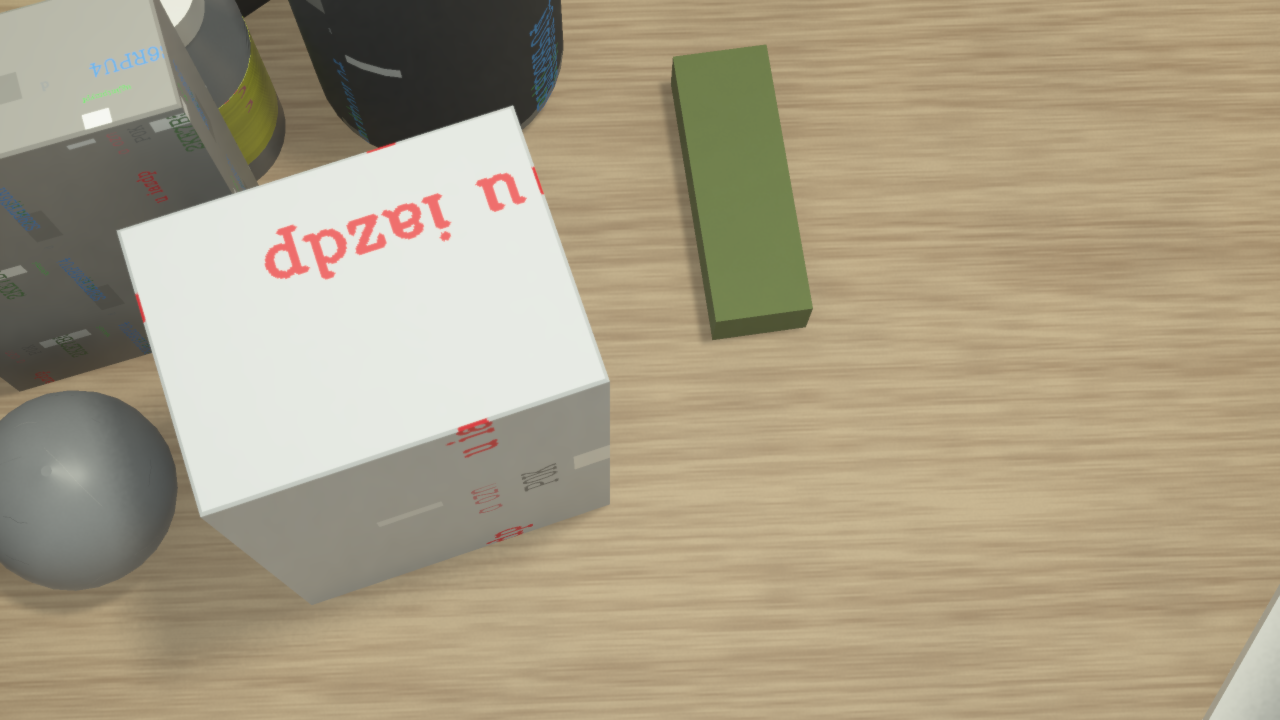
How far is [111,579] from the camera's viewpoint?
53.3cm

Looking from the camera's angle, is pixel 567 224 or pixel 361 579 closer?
pixel 361 579

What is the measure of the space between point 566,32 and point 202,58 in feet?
0.439

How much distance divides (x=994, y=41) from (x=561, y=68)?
139 millimetres

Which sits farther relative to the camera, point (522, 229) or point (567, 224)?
point (567, 224)

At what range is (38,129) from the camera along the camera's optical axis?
1.375ft

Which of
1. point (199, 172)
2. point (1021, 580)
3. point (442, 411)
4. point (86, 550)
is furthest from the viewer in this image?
point (1021, 580)

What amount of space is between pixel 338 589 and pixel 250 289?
15.4cm

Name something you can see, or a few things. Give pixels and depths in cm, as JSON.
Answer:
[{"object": "block", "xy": [740, 192], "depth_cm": 57.2}]

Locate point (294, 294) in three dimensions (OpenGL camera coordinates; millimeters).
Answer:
(-76, 14, -419)

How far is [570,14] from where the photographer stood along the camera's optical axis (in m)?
0.608

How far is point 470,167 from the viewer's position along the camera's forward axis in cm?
42.7

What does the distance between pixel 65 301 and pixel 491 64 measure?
133 millimetres

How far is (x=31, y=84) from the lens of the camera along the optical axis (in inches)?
16.60

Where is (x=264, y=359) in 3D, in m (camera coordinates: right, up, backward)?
(-0.082, 0.000, -0.416)

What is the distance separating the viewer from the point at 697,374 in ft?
1.903

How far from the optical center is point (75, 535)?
0.514 metres

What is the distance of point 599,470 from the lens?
0.512m
